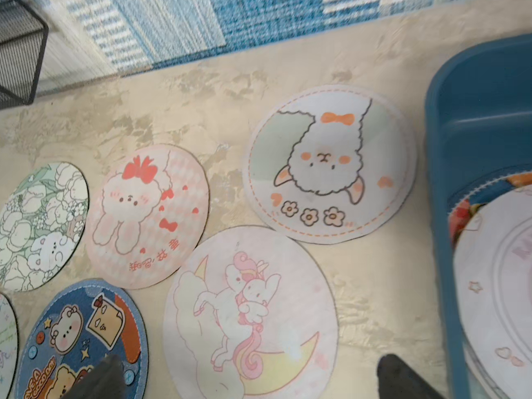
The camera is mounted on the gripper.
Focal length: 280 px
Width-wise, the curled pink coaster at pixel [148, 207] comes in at 17.7 centimetres.
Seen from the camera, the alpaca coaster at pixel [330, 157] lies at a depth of 29.9 centimetres.
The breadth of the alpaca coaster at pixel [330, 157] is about 17.8 centimetres.
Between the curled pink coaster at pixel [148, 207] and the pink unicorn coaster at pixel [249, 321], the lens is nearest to the pink unicorn coaster.
